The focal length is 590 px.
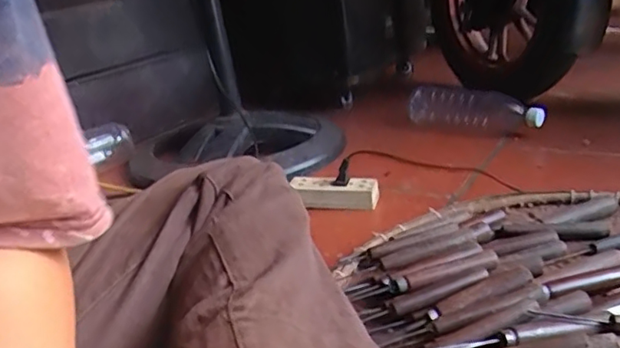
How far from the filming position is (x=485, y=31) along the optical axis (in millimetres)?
1344

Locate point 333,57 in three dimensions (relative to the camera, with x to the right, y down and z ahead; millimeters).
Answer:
(53, -265, 1342)

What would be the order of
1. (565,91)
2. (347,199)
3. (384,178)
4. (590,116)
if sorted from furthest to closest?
(565,91)
(590,116)
(384,178)
(347,199)

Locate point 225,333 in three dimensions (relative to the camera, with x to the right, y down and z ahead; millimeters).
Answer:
(-52, 99, 363)

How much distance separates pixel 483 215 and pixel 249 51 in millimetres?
1054

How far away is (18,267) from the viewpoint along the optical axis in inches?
10.46

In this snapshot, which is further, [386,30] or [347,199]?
[386,30]

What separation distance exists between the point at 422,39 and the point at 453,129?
625 millimetres

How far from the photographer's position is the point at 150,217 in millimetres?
480

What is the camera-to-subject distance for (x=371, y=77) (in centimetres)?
139.4

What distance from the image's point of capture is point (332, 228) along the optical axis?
2.817ft

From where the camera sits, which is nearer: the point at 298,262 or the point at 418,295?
the point at 298,262

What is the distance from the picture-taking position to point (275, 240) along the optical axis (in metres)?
0.456

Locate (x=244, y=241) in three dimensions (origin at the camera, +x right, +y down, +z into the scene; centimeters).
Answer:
(-5.0, 5.1, 44.8)

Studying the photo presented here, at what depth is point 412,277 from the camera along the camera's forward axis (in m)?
0.582

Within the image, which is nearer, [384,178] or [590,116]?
[384,178]

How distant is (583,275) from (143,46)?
1.001 metres

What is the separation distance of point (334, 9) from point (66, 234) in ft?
3.564

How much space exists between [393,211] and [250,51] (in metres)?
0.901

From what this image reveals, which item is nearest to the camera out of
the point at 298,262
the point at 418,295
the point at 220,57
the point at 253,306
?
the point at 253,306

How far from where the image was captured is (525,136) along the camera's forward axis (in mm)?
1073

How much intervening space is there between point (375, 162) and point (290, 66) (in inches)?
24.12

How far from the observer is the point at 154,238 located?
1.497 ft
